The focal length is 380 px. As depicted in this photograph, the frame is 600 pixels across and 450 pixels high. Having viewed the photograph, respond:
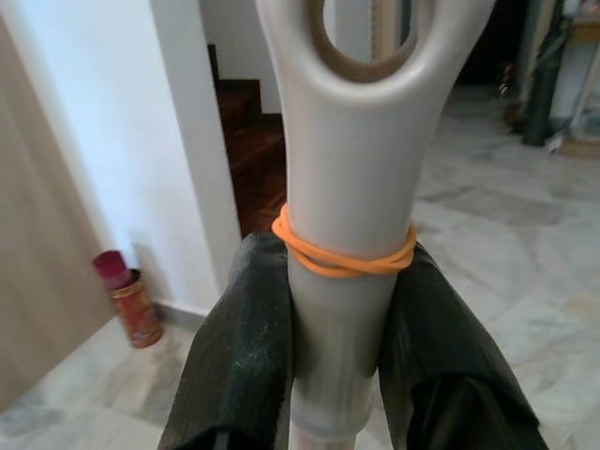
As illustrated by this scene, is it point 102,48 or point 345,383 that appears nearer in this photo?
point 345,383

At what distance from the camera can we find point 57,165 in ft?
3.348

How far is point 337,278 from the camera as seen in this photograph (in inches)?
2.43

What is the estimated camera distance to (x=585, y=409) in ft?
2.862

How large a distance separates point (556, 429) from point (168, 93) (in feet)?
3.683

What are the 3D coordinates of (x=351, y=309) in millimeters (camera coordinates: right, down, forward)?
(9, 15, 66)

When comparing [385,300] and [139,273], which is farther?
[139,273]

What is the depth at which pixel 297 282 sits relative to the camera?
0.067 meters

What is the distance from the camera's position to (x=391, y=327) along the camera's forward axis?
0.246ft

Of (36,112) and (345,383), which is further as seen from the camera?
(36,112)

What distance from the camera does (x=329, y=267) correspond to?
0.061 metres

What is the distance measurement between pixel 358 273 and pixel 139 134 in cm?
93.0

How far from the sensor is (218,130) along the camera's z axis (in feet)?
3.075

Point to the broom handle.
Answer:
(342, 187)

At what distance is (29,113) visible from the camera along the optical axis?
94.2cm

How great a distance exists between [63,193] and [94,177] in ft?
0.365

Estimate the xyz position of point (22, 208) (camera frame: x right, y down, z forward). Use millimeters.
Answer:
(-700, -37, 953)

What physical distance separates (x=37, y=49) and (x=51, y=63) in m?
0.039

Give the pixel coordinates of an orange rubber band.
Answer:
(344,259)
